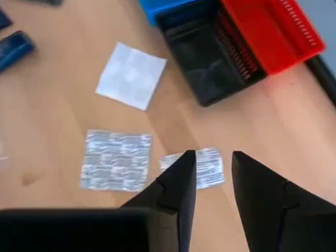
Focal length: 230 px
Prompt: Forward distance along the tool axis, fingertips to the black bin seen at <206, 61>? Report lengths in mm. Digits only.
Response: 300

